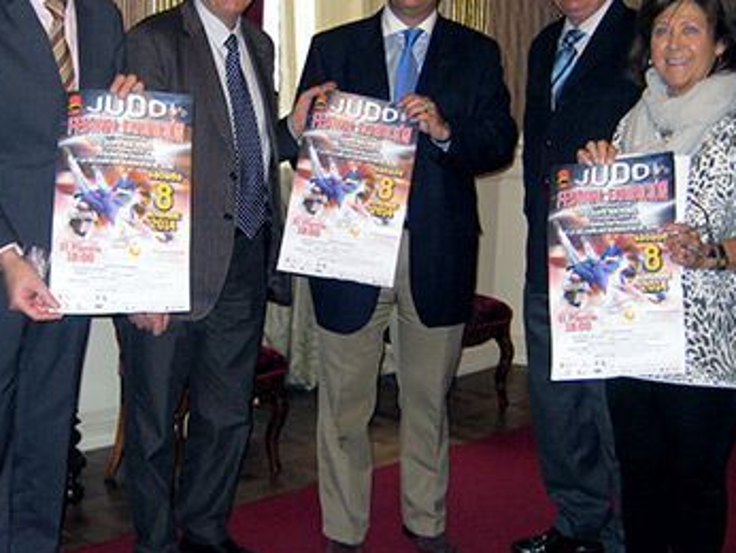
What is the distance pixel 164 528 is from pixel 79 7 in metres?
1.43

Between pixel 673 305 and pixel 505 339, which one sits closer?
pixel 673 305

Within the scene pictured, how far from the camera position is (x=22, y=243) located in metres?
2.93

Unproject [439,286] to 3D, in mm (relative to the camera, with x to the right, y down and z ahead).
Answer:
(200, 27, 3644)

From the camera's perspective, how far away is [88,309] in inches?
117

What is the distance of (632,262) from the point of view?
300 cm

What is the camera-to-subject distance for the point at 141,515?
3.53 m

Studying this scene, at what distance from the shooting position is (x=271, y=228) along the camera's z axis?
11.9 ft

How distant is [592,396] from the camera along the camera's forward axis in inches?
151

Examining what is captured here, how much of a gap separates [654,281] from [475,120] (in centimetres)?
83

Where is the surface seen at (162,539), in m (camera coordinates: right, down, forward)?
(-0.57, 0.73, 3.55)

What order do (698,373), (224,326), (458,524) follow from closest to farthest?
(698,373)
(224,326)
(458,524)

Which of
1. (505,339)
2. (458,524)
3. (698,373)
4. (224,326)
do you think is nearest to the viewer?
(698,373)

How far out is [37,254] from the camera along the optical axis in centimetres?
294

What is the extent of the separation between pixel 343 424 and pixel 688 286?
3.87 feet

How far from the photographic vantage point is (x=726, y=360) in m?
2.95

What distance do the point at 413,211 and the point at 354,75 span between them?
419mm

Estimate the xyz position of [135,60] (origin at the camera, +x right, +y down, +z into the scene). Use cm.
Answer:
(-60, -55, 328)

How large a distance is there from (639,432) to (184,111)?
1335 millimetres

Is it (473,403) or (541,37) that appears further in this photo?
(473,403)

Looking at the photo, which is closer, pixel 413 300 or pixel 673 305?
pixel 673 305

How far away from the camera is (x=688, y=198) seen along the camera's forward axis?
2.94 meters

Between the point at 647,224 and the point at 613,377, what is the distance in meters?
0.39
